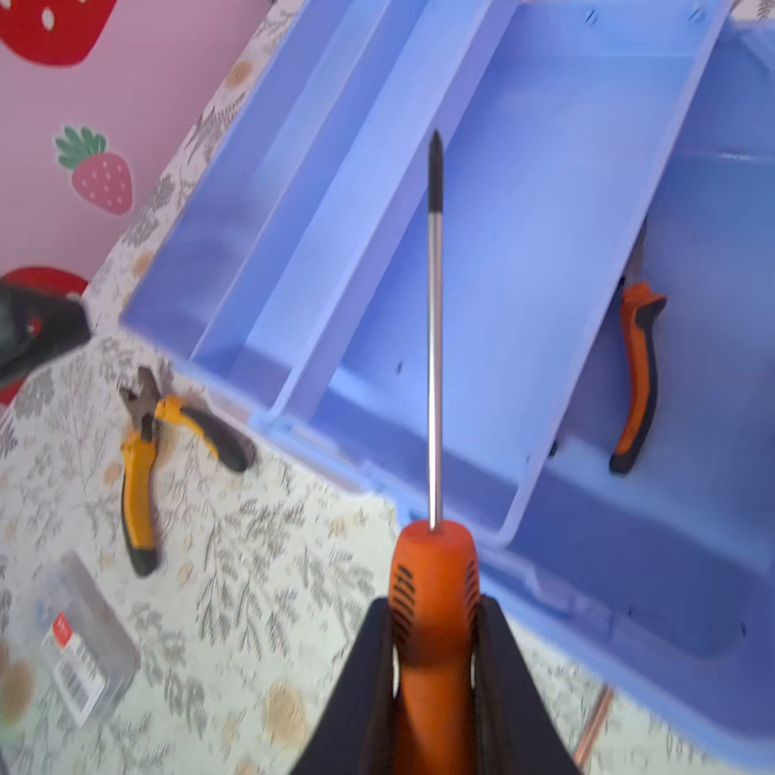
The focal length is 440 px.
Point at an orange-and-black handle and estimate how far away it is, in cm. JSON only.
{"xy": [643, 302], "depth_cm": 22.4}
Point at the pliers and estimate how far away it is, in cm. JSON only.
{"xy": [152, 407], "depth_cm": 36.2}
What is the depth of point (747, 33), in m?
0.195
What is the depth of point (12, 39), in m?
0.423
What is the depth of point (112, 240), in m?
0.553
